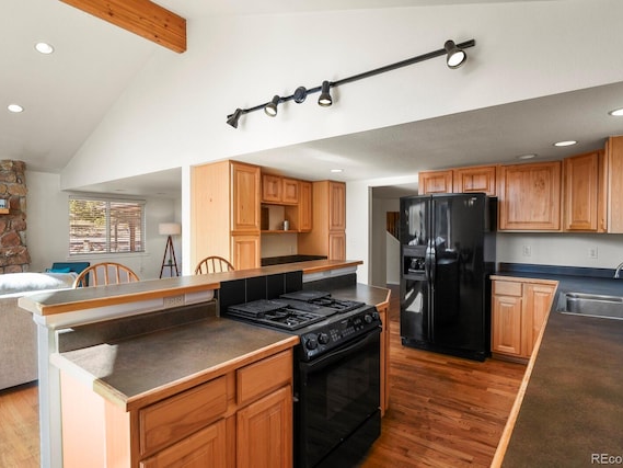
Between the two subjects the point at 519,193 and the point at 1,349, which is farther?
the point at 519,193

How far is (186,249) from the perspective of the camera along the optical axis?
4.11 metres

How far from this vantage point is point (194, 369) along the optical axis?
1205 millimetres

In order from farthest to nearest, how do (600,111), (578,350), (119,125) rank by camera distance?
1. (119,125)
2. (600,111)
3. (578,350)

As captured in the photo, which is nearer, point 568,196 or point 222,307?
point 222,307

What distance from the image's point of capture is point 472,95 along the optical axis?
197 cm

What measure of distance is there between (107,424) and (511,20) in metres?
2.51

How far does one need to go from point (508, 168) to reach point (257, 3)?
2.84 metres

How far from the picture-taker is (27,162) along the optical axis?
570 cm

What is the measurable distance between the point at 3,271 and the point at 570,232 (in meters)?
7.55

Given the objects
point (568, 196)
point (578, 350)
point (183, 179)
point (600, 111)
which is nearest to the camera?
point (578, 350)

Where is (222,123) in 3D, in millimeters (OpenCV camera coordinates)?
(-862, -1076, 3423)

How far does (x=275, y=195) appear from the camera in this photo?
4.46 meters

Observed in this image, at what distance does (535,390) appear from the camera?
3.37 feet

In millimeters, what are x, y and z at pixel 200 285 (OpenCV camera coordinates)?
(-574, 267, 1827)

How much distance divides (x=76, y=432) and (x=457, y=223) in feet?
10.7

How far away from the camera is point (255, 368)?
1377 mm

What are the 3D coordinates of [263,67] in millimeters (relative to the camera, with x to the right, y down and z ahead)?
(-411, -1420, 3002)

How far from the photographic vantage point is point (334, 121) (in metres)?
2.56

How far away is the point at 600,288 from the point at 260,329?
274 cm

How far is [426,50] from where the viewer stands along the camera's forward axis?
210 centimetres

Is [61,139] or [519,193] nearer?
[519,193]

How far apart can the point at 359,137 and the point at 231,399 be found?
196 cm
